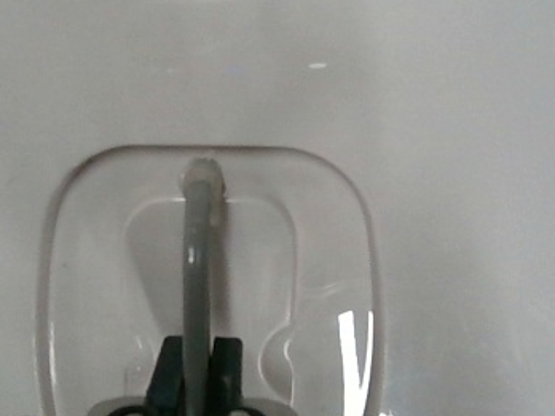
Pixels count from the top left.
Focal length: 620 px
- pixel x=358, y=174 depth from viewpoint: 17.1 cm
- pixel x=396, y=59 depth: 16.0 cm
- thin grey handle position in the image: x=196, y=251
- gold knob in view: NO
